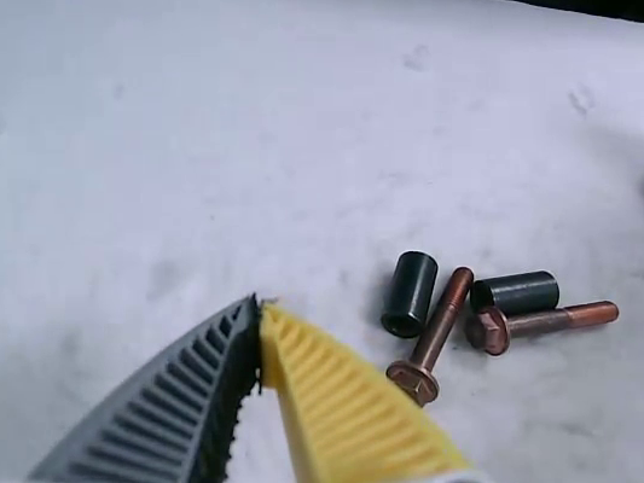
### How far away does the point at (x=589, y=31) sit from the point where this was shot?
Depth: 416 millimetres.

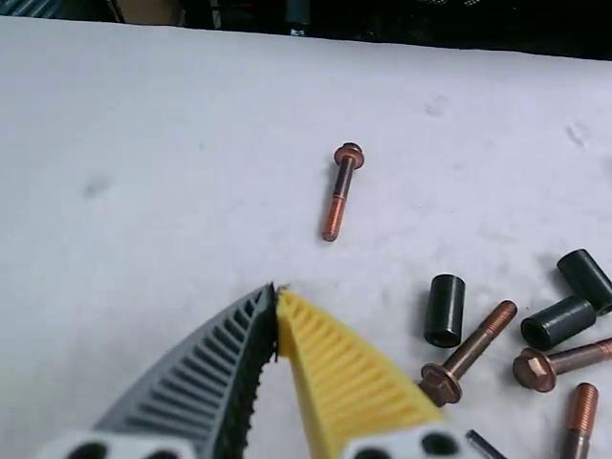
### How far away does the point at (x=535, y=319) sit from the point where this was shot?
Depth: 213 millimetres.

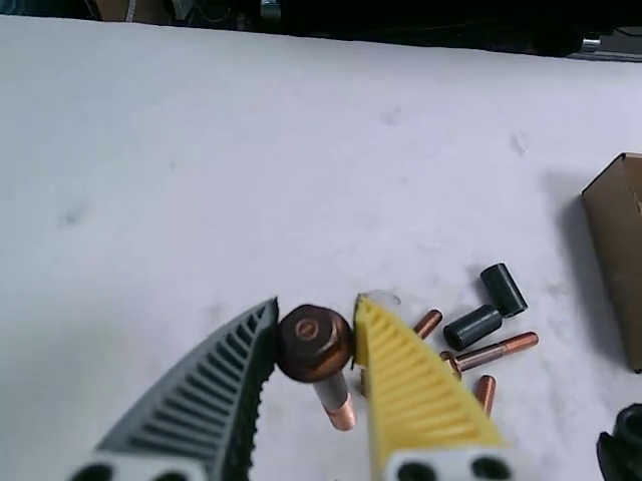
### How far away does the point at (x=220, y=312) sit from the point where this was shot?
Depth: 284 millimetres.

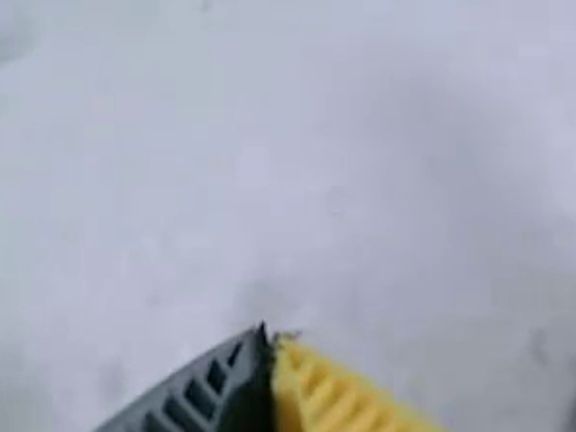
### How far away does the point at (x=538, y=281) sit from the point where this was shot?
Depth: 246 millimetres.

